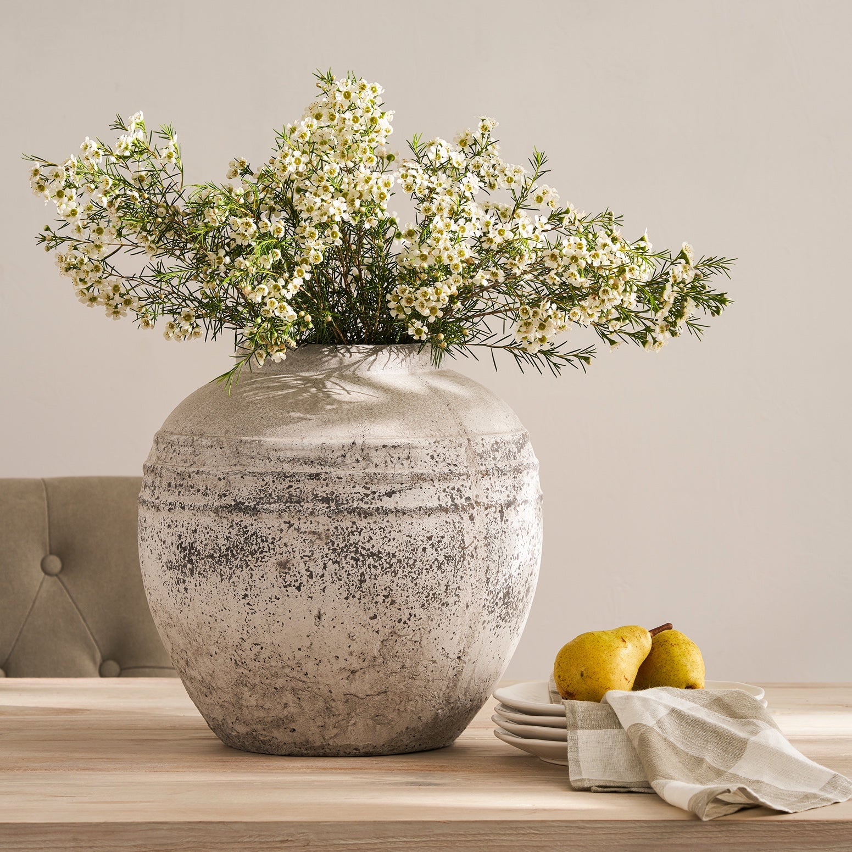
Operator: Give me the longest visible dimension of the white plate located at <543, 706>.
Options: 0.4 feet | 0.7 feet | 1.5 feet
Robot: 0.7 feet
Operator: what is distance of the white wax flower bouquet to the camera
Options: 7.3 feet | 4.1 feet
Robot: 4.1 feet
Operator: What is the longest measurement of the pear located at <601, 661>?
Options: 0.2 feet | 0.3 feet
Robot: 0.3 feet
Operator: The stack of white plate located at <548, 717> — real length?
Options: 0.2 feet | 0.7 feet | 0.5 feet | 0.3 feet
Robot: 0.7 feet
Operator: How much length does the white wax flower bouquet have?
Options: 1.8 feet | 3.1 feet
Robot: 1.8 feet
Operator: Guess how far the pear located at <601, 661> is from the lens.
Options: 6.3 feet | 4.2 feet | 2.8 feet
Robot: 4.2 feet
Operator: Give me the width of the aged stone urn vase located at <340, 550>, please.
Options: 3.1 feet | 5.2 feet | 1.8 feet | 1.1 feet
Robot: 1.1 feet
